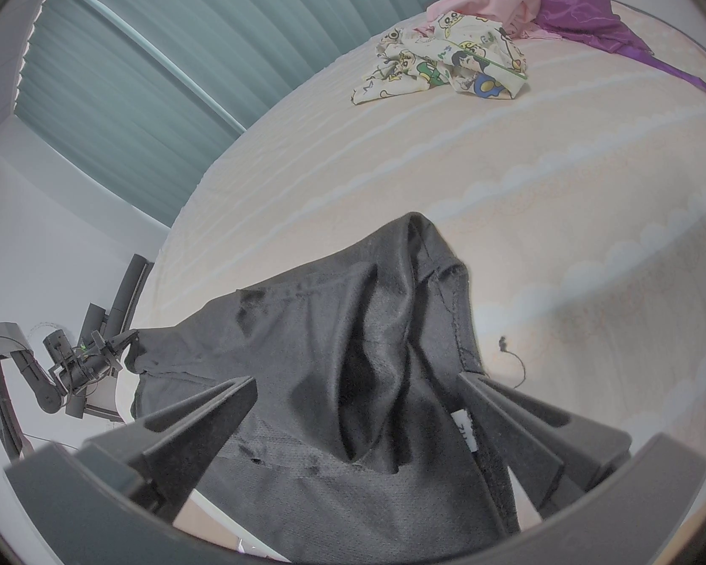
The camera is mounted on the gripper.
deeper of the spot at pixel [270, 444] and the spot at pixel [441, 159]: The spot at pixel [441, 159]
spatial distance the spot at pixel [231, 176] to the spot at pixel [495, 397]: 734 millimeters
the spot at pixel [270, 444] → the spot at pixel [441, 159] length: 240 millimeters
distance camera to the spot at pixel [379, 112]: 240 millimeters
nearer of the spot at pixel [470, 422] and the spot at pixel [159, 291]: The spot at pixel [470, 422]
